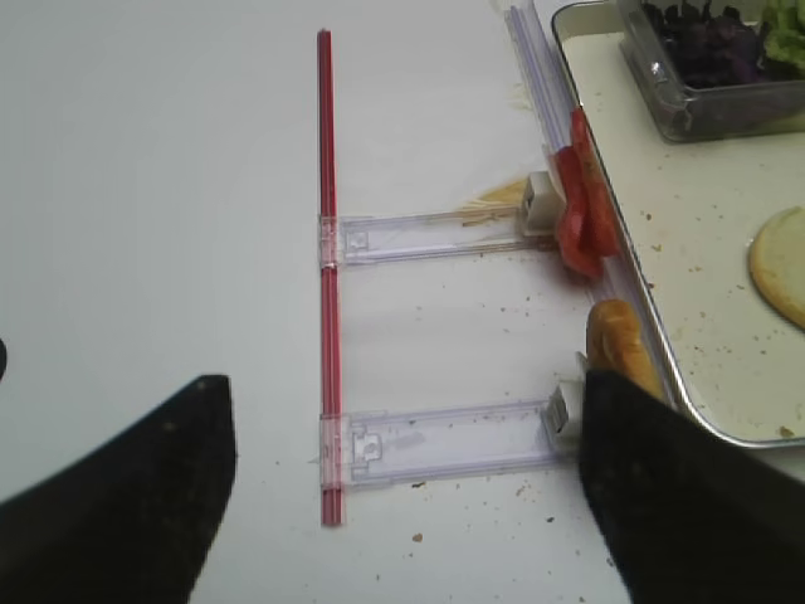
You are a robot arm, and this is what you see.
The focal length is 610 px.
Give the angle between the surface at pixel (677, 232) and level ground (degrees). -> 1°
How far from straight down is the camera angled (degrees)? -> 30°
